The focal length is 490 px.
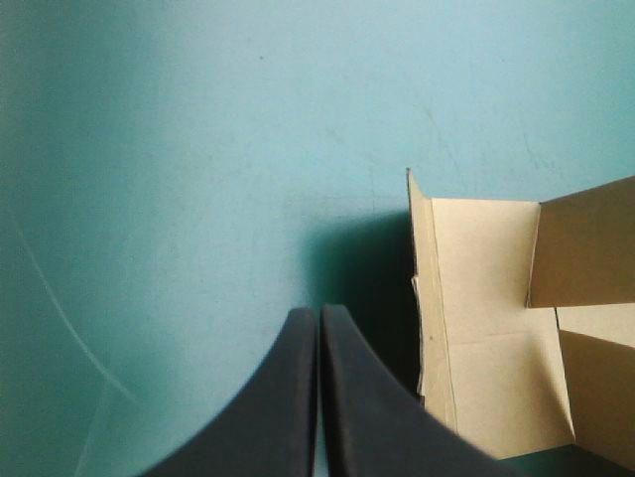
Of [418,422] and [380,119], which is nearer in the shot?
[418,422]

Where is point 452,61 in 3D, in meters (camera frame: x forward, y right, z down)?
(0.426, 0.120, -0.132)

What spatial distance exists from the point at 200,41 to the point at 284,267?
0.548 ft

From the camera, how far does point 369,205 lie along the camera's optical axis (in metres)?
0.36

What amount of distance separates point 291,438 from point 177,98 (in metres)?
0.29

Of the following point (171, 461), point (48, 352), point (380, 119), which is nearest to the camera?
point (171, 461)

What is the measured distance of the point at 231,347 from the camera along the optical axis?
0.29m

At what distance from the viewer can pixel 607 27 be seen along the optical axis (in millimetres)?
521

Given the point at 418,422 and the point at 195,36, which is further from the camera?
the point at 195,36

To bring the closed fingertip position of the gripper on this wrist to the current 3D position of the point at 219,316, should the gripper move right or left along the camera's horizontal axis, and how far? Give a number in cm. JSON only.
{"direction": "left", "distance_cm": 5.8}

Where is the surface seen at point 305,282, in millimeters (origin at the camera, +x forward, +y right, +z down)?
(322, -6, 45)

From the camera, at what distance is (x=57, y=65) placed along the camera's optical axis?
301mm

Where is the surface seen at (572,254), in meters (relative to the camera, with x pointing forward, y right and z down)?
(0.317, 0.166, 0.026)

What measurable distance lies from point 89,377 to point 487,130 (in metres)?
0.35

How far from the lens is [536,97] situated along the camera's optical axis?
1.482ft

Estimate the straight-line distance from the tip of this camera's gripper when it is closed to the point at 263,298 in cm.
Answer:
19.3

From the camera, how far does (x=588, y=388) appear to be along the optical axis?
0.32m

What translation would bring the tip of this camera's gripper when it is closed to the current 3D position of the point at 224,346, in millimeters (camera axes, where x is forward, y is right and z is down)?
(172, -54, 47)

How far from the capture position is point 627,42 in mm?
528

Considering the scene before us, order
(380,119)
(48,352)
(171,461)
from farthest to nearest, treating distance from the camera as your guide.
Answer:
(380,119)
(48,352)
(171,461)

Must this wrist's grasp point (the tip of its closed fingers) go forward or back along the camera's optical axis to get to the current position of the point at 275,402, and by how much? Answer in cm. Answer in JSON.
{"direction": "back", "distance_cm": 4.3}

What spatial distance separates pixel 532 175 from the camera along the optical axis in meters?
0.42

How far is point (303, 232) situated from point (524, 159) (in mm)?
219

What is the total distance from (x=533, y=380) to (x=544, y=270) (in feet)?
0.24

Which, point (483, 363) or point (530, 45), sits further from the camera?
point (530, 45)

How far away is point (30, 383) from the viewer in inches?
9.94

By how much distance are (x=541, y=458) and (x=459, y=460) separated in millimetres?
326
